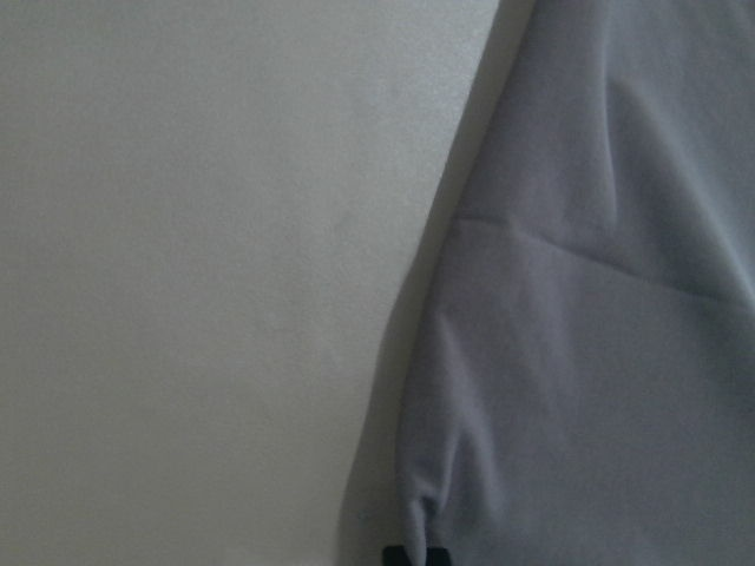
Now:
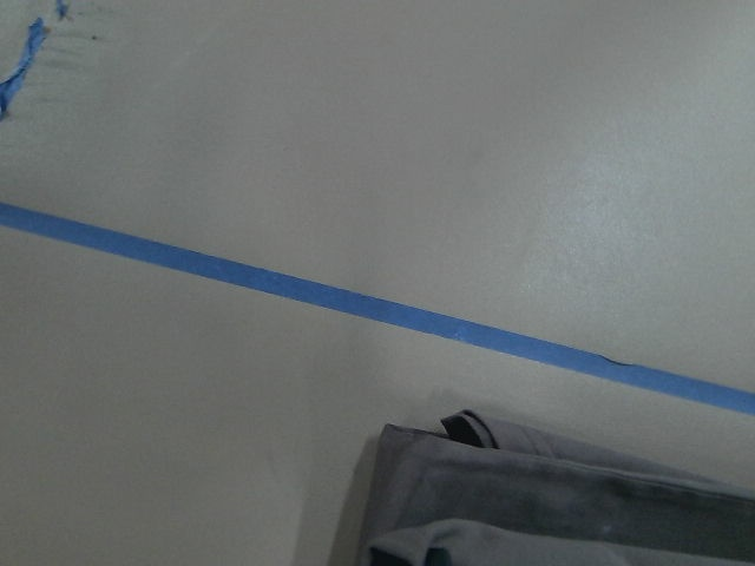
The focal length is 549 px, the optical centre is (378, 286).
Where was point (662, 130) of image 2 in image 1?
out of view
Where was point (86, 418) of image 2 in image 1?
out of view
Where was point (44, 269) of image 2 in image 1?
out of view
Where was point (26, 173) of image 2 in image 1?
out of view
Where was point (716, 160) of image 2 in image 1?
out of view
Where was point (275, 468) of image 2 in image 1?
out of view
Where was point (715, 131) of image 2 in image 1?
out of view
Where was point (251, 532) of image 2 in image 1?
out of view
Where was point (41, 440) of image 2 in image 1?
out of view
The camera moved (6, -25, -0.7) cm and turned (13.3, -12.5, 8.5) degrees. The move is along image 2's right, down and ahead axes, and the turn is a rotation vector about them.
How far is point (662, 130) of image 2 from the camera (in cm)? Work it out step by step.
In image 1: out of view, so can't triangulate
Estimated depth ~ 28.5 cm
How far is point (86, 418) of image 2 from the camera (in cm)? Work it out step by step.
In image 1: out of view, so can't triangulate
Estimated depth ~ 22.1 cm
